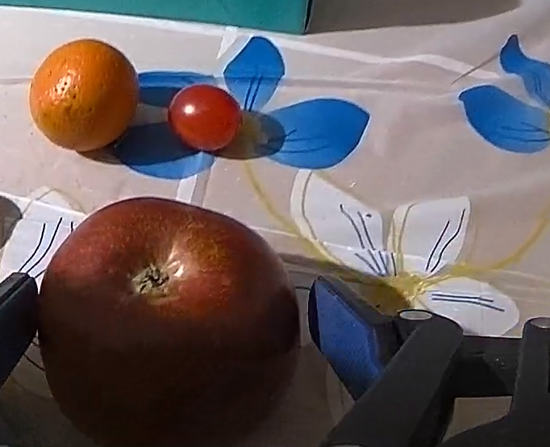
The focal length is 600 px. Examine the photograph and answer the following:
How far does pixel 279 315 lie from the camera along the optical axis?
0.127m

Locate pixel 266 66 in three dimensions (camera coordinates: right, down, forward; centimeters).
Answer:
(-0.3, -6.8, 25.7)

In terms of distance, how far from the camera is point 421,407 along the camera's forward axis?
0.074m

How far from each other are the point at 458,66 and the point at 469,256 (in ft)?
0.339

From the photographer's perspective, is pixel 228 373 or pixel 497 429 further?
pixel 228 373

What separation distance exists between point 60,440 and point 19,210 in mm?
87

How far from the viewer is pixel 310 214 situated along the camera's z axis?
0.714 ft

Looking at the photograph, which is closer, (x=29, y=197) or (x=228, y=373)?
(x=228, y=373)

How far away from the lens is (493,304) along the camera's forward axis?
20.4 centimetres

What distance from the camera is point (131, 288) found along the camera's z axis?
0.119 metres

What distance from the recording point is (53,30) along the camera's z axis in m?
0.258

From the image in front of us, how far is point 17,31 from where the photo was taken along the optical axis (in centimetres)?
25.6

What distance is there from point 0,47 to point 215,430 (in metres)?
0.213

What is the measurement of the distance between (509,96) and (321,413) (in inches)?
6.77

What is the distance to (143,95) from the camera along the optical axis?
0.790 feet

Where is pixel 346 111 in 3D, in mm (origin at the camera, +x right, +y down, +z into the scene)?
(30, -46, 247)

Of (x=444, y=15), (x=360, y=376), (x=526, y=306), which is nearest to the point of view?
(x=360, y=376)
